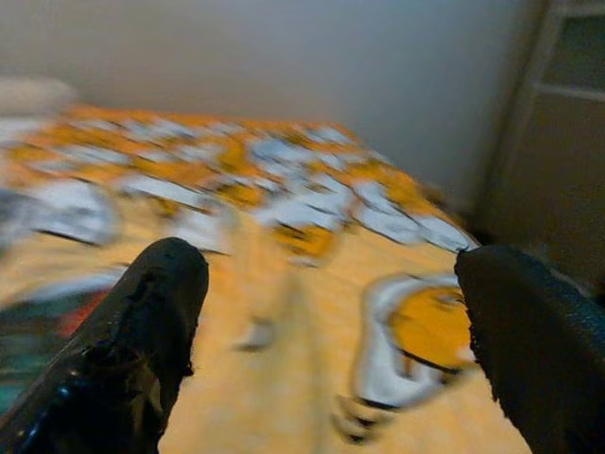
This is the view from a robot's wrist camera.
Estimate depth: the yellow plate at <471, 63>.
Not in frame.
Locate the blanket with one point.
<312, 218>
Work out how far point <411, 338> is from the camera's viewpoint.
0.388 meters.
Which has the lower depth value, point <337, 363> or point <354, 266>?
Point <337, 363>.
